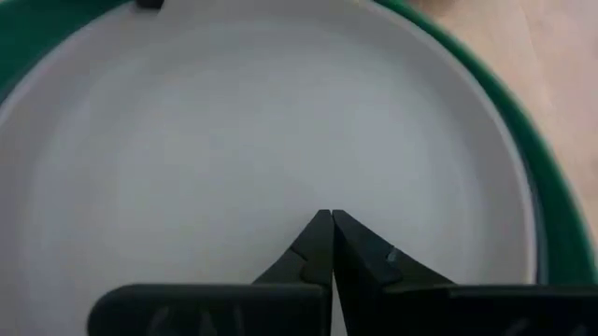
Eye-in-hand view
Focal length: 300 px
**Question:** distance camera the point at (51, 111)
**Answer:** 12.2 centimeters from the camera.

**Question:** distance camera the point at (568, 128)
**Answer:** 17.9 centimeters from the camera.

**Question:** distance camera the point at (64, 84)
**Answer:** 12.4 centimeters from the camera.

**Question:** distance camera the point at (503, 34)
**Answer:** 20.9 centimeters from the camera.

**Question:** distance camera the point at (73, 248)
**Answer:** 11.3 centimeters from the camera.

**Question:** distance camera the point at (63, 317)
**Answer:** 10.4 centimeters from the camera.

